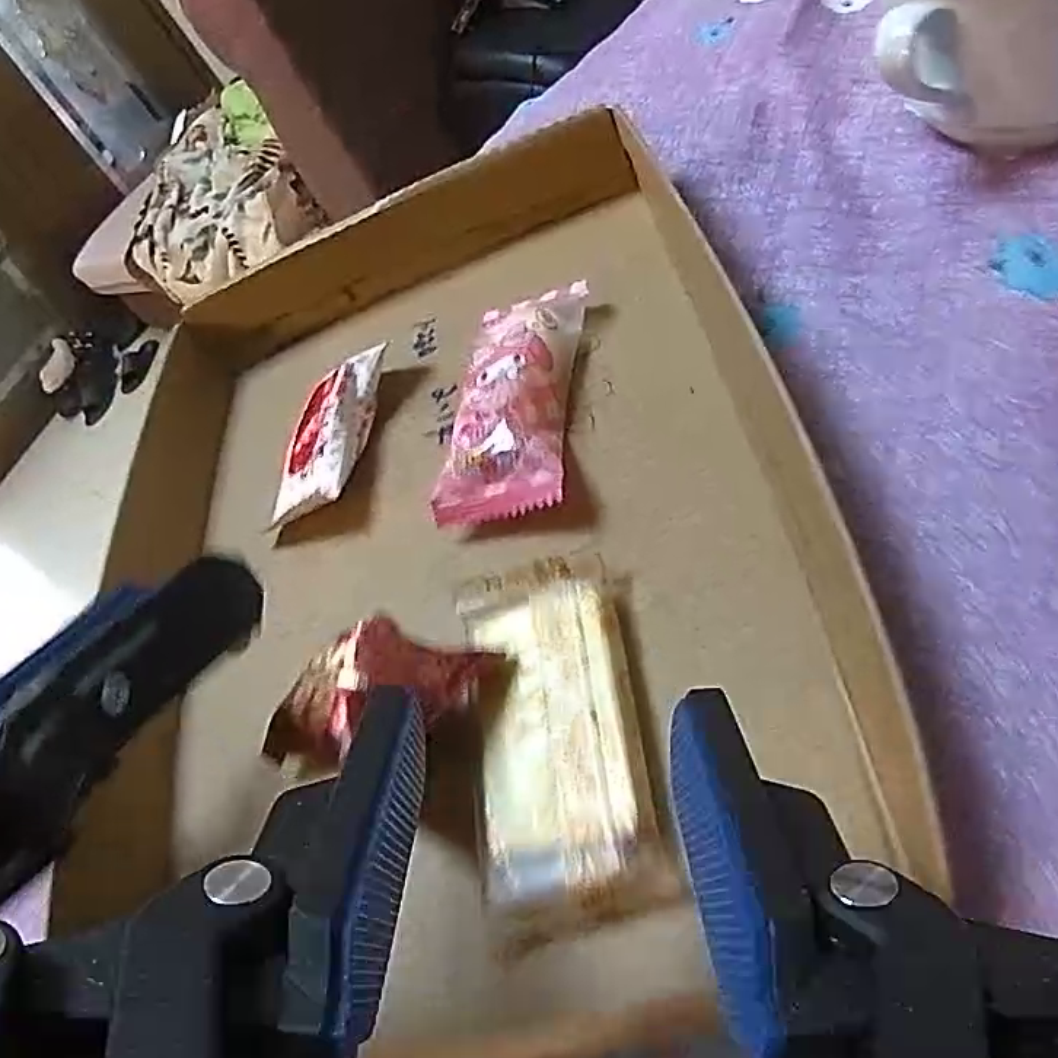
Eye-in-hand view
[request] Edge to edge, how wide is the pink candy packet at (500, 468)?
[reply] 31 mm
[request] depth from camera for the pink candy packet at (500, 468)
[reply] 241 mm
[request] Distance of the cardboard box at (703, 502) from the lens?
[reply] 229 mm
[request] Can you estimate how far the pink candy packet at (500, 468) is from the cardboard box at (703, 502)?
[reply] 55 mm
